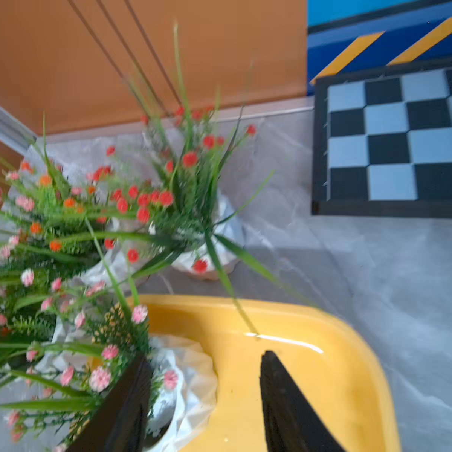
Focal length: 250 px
Prompt: Suppose the planner mirrors the frame horizontally. Which side, left or right, holds the shallow yellow plastic storage box at (329, 360)?
A: right B: left
Response: B

Prompt: Splitting the image down the middle and listing items per half, on which half's list, right or left, does the shallow yellow plastic storage box at (329, 360) not appear?
A: left B: right
Response: A

